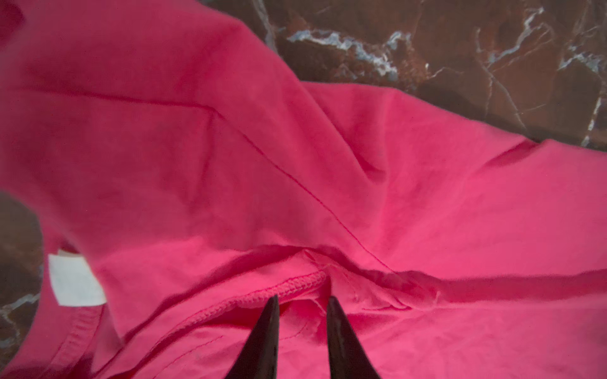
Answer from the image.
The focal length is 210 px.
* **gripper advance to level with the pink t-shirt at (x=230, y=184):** 1.1 inches.
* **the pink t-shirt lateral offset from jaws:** Left 1.2 inches.
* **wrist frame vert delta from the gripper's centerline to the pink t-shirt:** Up 1.8 inches.
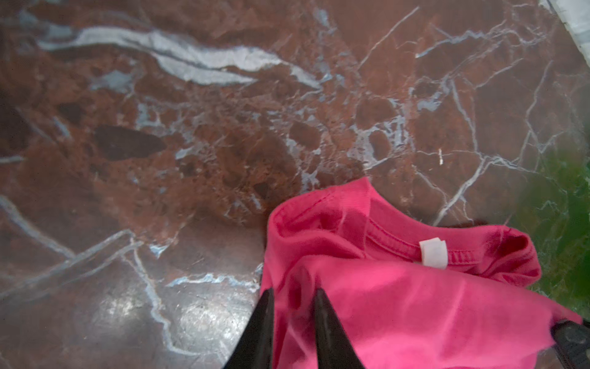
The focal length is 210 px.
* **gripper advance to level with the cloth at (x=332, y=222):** 1.6 inches.
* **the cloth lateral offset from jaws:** Right 1.0 inches.
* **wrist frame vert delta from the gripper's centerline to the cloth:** Up 0.5 inches.
